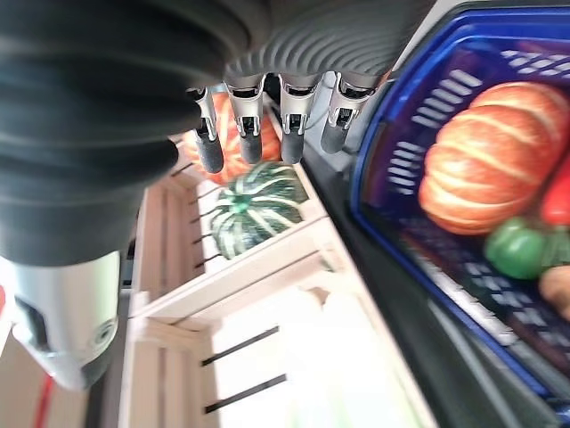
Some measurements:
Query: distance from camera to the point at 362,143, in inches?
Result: It's 19.1 in away.
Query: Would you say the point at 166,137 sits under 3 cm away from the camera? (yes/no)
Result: No
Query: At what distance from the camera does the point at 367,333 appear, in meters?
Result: The camera is 0.396 m from the point at 367,333.
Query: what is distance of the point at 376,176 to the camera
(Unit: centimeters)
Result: I'd say 50.2 cm.
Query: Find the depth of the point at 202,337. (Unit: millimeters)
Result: Its depth is about 591 mm.
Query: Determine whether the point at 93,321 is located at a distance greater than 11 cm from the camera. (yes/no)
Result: No
